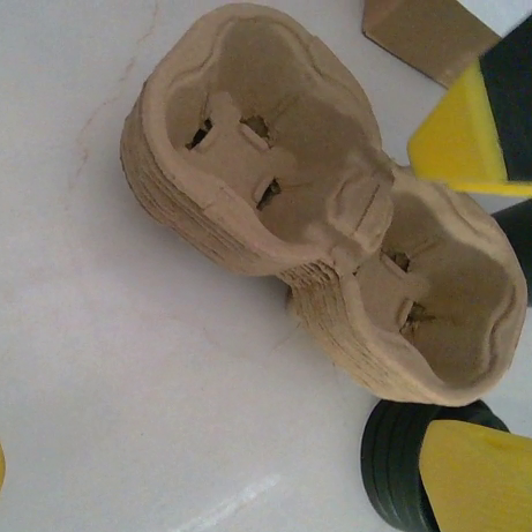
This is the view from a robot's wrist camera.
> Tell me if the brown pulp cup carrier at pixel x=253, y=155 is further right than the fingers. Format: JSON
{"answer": true}
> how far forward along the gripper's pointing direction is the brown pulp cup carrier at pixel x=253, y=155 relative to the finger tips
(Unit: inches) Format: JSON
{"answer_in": 7}
